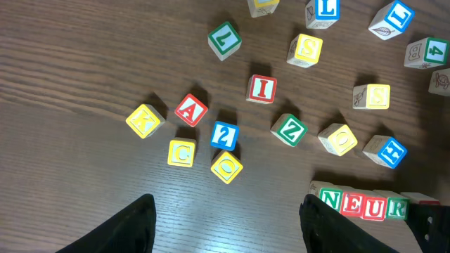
Query: In this gripper camera view, is the yellow block at pixel (227, 167) too wide to fit between fingers that open to 0.02 meters?
A) No
B) Yes
Result: B) Yes
Query: To land on the green-faced cube at pixel (223, 39), should the yellow block at pixel (227, 167) move up or down on screen?
A) up
B) down
Result: A) up
Query: Is the blue-framed block at pixel (221, 145) too wide to grasp if the fingers open to 0.066 meters?
A) No
B) Yes
Result: A) No
Query: How far should the yellow block at pixel (227, 167) move left/right, up/down and forward/back, in the camera's frame, to reach where the blue-framed block at pixel (221, 145) is?
A) left 0.01 meters, up 0.03 meters, back 0.00 meters
B) left 0.01 meters, down 0.03 meters, back 0.00 meters
Result: A) left 0.01 meters, up 0.03 meters, back 0.00 meters
